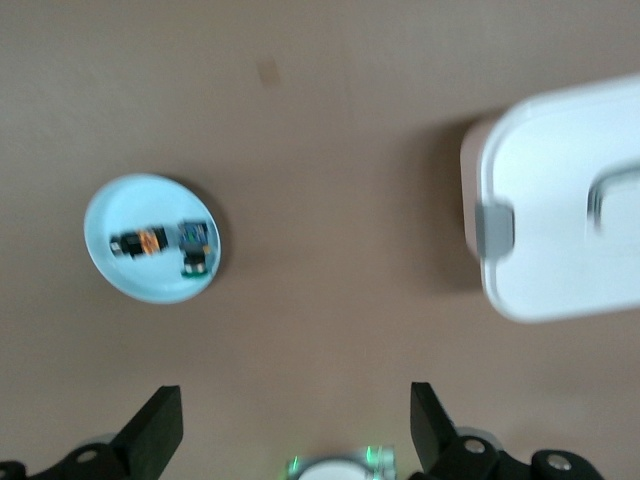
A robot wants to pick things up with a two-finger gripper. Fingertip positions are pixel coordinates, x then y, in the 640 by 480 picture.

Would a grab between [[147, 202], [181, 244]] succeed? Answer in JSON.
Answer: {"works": false, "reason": "slips"}

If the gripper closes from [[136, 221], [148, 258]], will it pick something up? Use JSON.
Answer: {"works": true}

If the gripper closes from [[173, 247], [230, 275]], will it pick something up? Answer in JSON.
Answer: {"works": true}

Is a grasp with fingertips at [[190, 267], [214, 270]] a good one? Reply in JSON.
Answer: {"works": false, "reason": "too_narrow"}

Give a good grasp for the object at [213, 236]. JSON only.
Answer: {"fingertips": [[172, 242], [234, 234]]}

